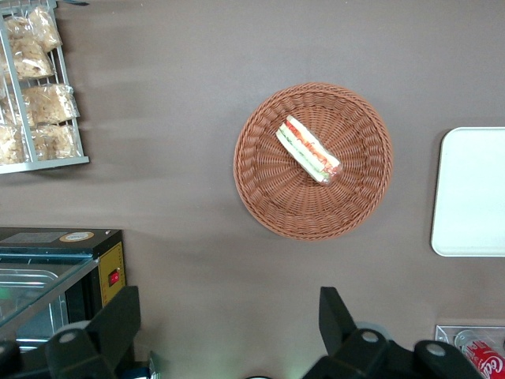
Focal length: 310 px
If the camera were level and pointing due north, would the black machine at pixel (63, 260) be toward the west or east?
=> west
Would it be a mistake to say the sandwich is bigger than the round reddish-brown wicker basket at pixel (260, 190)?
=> yes
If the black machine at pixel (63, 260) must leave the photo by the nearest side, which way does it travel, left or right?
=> left
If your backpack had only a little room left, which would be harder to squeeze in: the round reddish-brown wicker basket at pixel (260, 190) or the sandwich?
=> the round reddish-brown wicker basket
